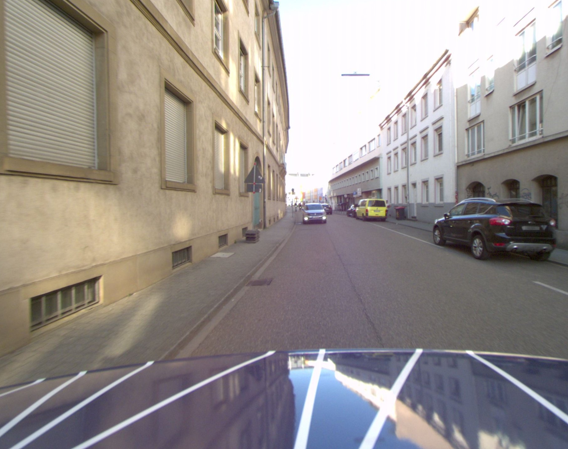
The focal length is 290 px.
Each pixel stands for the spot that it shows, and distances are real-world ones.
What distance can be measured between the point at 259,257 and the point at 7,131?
6352 mm

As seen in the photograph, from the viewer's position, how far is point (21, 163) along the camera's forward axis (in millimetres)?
3607

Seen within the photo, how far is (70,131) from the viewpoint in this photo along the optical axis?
4.19 metres

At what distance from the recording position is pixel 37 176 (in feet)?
12.5

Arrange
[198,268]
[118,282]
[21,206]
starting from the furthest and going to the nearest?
[198,268], [118,282], [21,206]

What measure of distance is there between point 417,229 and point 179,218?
563 inches

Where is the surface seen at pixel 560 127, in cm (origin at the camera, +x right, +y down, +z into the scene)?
(848, -296, 749)

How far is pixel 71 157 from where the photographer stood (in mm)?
4240

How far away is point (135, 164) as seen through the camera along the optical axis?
5242mm

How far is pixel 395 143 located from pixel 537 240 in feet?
68.7

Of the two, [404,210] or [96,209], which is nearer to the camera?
[96,209]

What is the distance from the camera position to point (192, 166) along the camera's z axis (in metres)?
7.45

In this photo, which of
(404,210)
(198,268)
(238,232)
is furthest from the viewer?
(404,210)

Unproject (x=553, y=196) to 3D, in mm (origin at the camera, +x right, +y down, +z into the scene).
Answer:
(9073, -921, 8423)

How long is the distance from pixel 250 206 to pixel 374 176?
73.1 feet

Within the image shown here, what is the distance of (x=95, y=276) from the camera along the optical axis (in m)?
4.45

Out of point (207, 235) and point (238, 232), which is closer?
point (207, 235)

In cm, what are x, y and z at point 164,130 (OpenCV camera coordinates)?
(-251, -206, 649)

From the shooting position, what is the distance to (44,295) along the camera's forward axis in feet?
12.3

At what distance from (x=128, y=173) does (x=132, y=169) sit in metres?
0.13

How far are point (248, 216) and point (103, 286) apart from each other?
8.82 meters

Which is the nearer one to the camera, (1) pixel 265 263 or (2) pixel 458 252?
(1) pixel 265 263

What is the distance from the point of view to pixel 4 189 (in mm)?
3264
